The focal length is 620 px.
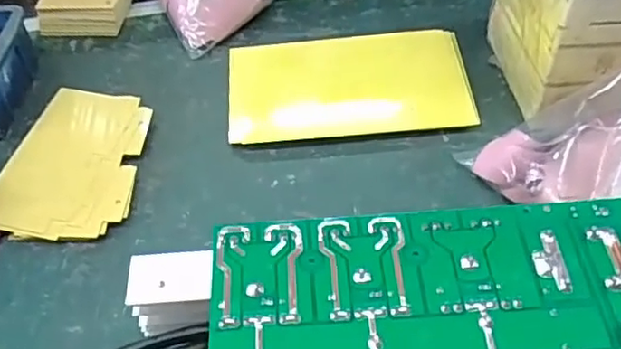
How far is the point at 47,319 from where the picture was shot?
362 millimetres

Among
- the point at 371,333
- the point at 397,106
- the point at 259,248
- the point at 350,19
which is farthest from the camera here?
the point at 350,19

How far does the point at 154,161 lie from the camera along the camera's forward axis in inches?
16.98

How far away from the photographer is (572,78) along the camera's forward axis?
39.0 centimetres

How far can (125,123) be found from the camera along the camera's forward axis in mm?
441

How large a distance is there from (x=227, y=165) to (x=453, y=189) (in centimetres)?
15.1

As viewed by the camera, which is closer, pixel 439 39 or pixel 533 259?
pixel 533 259

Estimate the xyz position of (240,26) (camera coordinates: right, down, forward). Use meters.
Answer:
(-0.058, -0.122, 0.511)

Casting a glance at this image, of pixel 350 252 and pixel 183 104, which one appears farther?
pixel 183 104

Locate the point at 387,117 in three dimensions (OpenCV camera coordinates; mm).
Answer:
(55, -40, 446)

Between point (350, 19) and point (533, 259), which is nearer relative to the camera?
point (533, 259)

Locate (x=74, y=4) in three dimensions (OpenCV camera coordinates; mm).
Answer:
(-197, -141, 516)

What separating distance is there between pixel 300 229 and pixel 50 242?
19.4 cm

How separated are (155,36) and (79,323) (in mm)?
257

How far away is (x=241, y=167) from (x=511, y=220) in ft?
0.65

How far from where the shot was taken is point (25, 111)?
48.0 centimetres

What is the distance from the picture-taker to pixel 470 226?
287 mm

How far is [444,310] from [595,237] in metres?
0.08

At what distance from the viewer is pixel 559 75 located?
0.39 m

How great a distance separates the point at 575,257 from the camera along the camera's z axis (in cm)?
27.4

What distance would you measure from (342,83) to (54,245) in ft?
0.75

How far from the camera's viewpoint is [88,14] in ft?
1.68

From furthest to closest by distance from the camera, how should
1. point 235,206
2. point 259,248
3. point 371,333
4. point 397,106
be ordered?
point 397,106 > point 235,206 > point 259,248 > point 371,333
